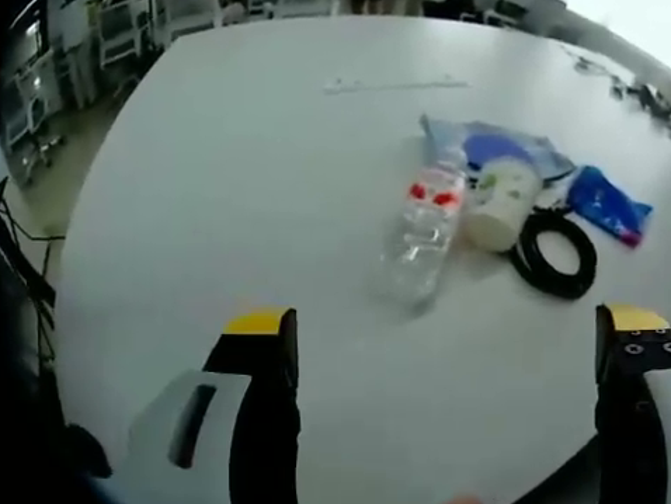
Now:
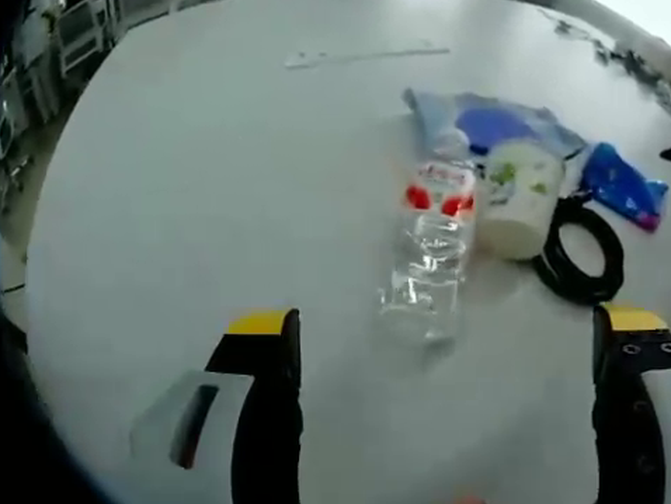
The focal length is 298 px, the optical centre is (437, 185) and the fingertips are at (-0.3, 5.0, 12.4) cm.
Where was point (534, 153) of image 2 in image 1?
[517, 168]
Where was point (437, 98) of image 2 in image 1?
[447, 124]
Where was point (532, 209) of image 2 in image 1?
[505, 209]
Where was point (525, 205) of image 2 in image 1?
[500, 206]
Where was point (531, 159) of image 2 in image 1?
[513, 172]
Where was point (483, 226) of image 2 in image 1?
[466, 221]
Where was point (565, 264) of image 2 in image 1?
[539, 260]
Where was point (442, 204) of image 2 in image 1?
[434, 198]
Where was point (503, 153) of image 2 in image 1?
[492, 168]
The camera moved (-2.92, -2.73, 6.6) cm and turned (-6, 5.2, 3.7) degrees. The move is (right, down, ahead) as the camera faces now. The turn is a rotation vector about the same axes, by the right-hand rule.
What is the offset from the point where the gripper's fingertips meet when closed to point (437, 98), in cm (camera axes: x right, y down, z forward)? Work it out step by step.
In image 1: (447, 124)
Lens distortion: small
Without the rotation = (447, 124) rotated by (6, -5.2, -3.7) degrees = (415, 91)
Parallax in x = 415 − 437 = -22 px
Pixels from centre = 415 − 437 = -22 px
Depth = (focal length × move right − pixels from centre × move ahead) / parallax = (298 × (-2.92) − (-22) × 6.6) / (-22) = (-870.16 − (-145.2)) / (-22) = -724.96 / (-22) = 33.0 cm
Right of the camera ≈ 0.0 cm
Down from the camera ≈ -9.8 cm
From the fingertips = (right, down, depth) − fingertips = (0.0, -9.8, 33.0) − (-0.3, 5.0, 12.4) = (0.3, -14.8, 20.6) cm
Is that point where the fingertips would close? no
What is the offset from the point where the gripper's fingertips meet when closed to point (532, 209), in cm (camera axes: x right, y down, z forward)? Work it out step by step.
In image 1: (505, 209)
Lens distortion: small
Without the rotation = (505, 209) rotated by (6, -5.2, -3.7) degrees = (477, 174)
Parallax in x = 477 − 532 = -55 px
Pixels from centre = 477 − 437 = 40 px
Depth = (focal length × move right − pixels from centre × move ahead) / parallax = (298 × (-2.92) − 40 × 6.6) / (-55) = (-870.16 − 264) / (-55) = -1134.16 / (-55) = 20.6 cm
Right of the camera ≈ 6.8 cm
Down from the camera ≈ 1.7 cm
From the fingertips = (right, down, depth) − fingertips = (6.8, 1.7, 20.6) − (-0.3, 5.0, 12.4) = (7.1, -3.3, 8.2) cm
Is that point where the fingertips would close? no
